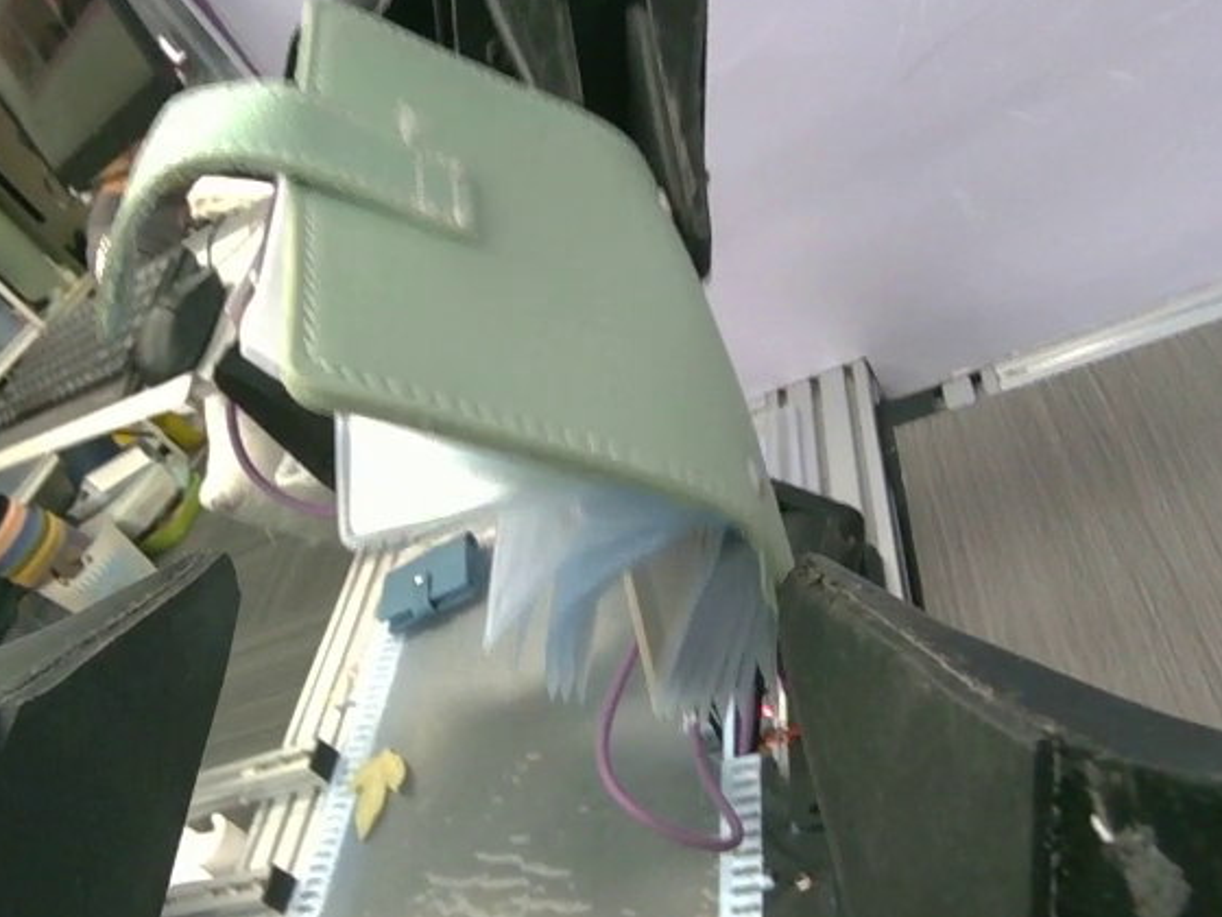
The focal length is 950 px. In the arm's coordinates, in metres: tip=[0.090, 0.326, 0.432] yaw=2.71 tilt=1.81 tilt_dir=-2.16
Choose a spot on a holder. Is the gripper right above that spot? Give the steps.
Holder: at (522, 291)
Where the gripper would land: below the picture
Gap right in the picture ≈ 0.025 m
Gap up in the picture ≈ 0.010 m
Picture right, in the arm's axes = (cos(yaw), sin(yaw)) = (cos(2.71), sin(2.71)) = (-0.908, 0.418)
Picture up, in the arm's axes = (-sin(yaw), cos(yaw)) = (-0.418, -0.908)
Move = gap right × picture right + gap up × picture up = 0.025 × (-0.908, 0.418) + 0.010 × (-0.418, -0.908) = (-0.027, 0.001) m
Target = tip + move = (0.090, 0.326) + (-0.027, 0.001) = (0.063, 0.327) m
Length of the move = √((-0.027)² + 0.001²) = 0.027 m
Lined up (within 0.02 m)? 0.027 ≥ 0.02, so no
